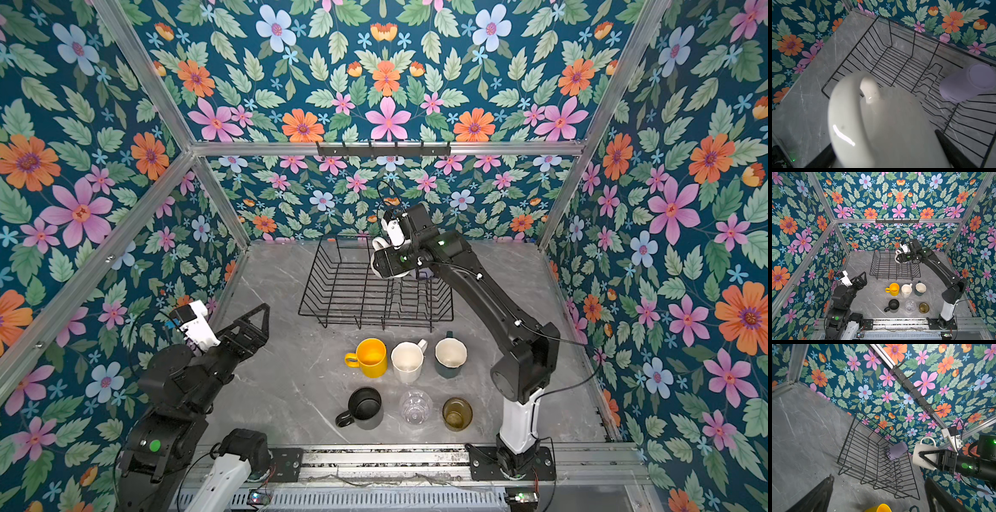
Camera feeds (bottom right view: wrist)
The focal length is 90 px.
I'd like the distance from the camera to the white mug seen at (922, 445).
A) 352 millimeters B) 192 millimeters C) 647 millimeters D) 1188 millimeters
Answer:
A
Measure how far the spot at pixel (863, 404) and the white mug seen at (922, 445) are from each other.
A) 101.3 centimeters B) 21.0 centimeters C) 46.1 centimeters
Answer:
C
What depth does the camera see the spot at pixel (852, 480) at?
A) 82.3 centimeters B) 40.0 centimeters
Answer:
B
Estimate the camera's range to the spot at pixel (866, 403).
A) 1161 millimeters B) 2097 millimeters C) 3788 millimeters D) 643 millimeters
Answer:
D
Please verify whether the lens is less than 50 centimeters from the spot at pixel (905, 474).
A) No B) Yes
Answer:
A
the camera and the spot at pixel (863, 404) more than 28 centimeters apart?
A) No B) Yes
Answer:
B
